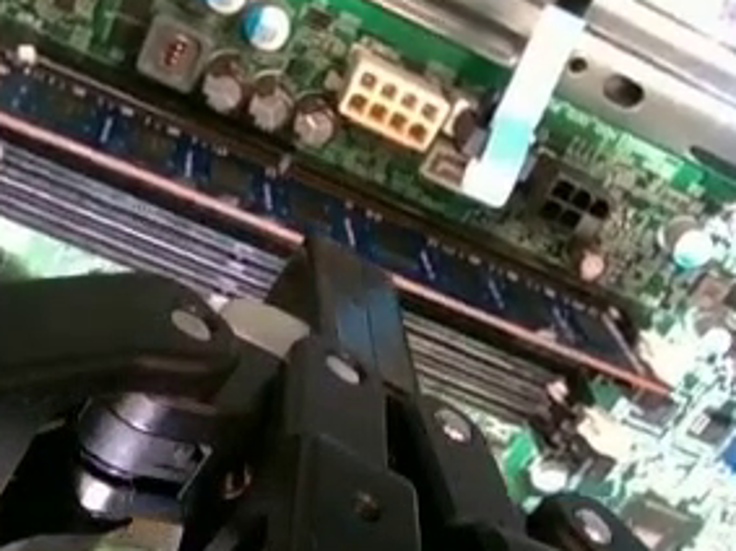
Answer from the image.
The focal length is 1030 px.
- Not the pixel distance, the real one: how far is the spot at x=22, y=261 from the spot at x=58, y=123? Answer in millimetres. Number only.
= 54
- Using depth, how far is the spot at x=643, y=307 from the spot at x=375, y=152? Answer in millimetres. Number only.
= 70
- Depth order question: does the spot at x=336, y=183 come after the spot at x=651, y=469 going away from the camera? True or false?
= false
- camera to the spot at x=58, y=123 distance pls
Answer in millimetres. Number only.
= 166
